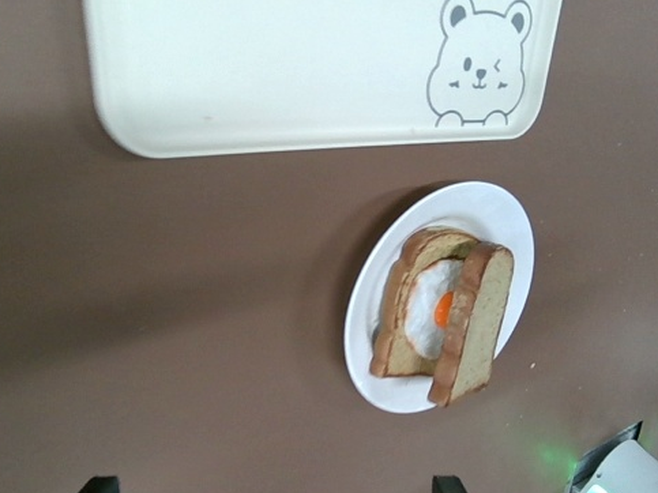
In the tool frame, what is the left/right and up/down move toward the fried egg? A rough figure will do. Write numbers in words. One hundred twelve millimetres to the right; twenty-four millimetres up.
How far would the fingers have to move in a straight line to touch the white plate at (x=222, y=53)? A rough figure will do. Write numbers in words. Two hundred sixty-four millimetres.
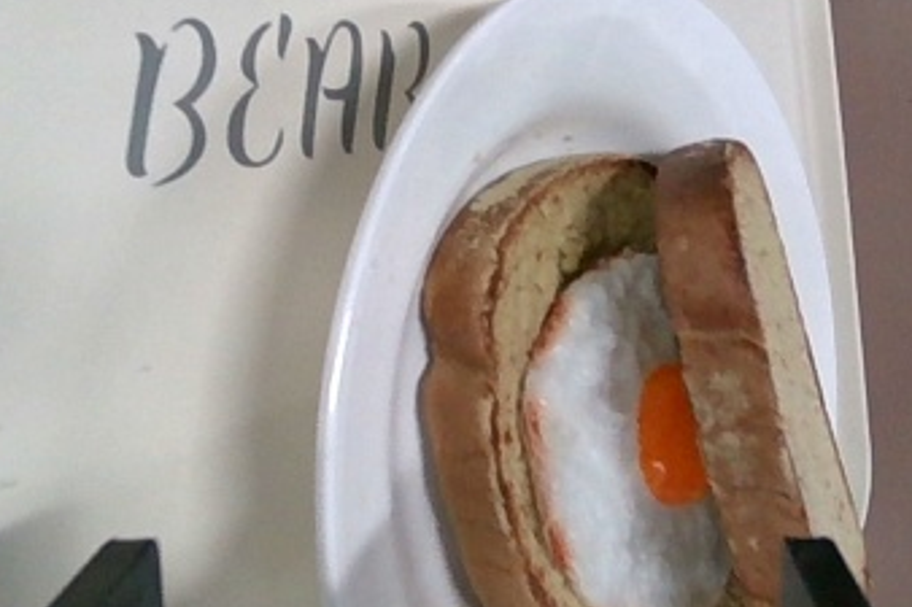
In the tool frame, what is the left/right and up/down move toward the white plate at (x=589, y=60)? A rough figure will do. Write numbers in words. Twenty-three millimetres to the right; eighty millimetres up.
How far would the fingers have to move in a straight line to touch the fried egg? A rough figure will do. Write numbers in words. Seventy-nine millimetres.
